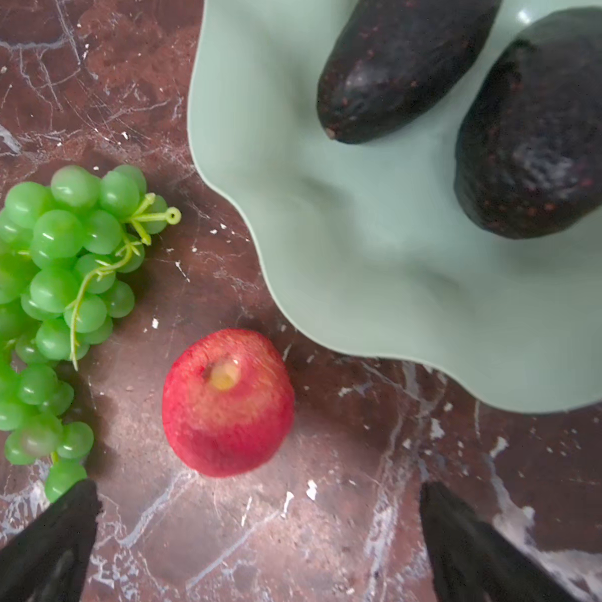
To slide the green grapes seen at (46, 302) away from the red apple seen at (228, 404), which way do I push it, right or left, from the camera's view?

Left.

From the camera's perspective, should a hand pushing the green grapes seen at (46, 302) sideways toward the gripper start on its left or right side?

Left.

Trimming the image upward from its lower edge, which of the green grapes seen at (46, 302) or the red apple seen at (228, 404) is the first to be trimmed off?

The red apple.

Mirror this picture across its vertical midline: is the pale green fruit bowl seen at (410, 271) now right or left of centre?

Left.

